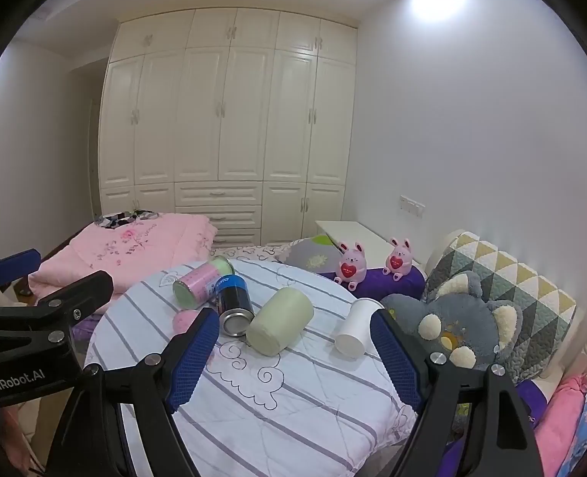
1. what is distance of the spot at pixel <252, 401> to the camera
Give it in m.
0.25
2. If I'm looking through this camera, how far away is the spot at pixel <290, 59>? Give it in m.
1.66
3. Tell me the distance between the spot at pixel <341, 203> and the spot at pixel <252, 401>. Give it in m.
2.16
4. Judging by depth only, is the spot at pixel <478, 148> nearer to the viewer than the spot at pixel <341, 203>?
yes
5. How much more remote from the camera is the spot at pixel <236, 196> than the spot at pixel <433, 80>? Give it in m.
1.03
